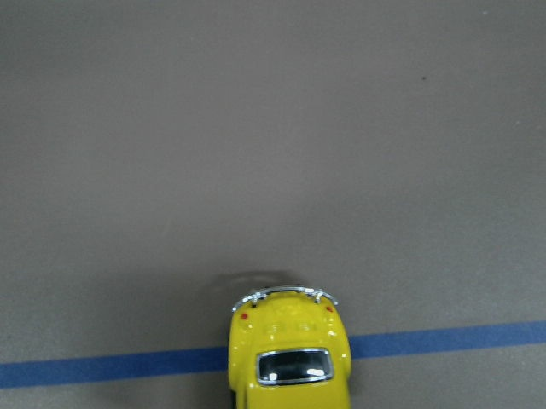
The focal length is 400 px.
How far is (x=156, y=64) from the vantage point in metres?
0.164

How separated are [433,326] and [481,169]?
0.238ft

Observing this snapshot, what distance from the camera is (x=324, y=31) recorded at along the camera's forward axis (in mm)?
170

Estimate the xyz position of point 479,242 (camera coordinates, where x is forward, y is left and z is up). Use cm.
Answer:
(17.4, -9.2, -1.7)

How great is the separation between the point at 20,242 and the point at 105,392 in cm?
7.0

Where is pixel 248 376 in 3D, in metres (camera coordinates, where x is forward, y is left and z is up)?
(0.136, 0.008, -0.059)

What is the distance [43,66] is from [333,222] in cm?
13.6

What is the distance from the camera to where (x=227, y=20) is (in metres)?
0.167

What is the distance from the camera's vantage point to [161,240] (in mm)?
162

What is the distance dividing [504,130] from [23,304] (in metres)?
0.217

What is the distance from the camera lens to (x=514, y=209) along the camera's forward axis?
176 mm

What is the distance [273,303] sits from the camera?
14.9 centimetres

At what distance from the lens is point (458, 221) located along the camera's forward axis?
0.571 feet

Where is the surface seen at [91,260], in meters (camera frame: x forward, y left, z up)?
(0.160, 0.073, -0.023)

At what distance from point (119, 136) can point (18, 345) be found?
0.304 feet

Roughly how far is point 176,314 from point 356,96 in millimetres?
120

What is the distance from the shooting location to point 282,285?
0.165 m

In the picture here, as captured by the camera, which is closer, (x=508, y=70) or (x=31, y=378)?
(x=31, y=378)

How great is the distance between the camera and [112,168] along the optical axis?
162 millimetres
